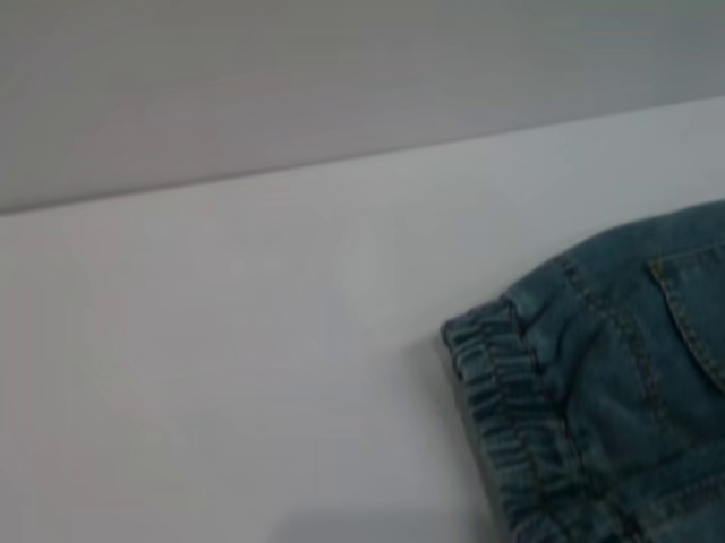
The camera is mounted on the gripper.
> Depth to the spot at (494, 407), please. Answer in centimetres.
Somewhere near 33.3 centimetres.
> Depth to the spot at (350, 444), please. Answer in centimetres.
33.9 centimetres, roughly.
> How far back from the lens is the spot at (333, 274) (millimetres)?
It's 421 millimetres away.
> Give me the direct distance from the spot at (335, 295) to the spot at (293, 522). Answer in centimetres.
They're about 13.8 centimetres apart.
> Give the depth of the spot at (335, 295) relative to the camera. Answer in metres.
Looks like 0.409 metres.
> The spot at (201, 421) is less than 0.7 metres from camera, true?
Yes.
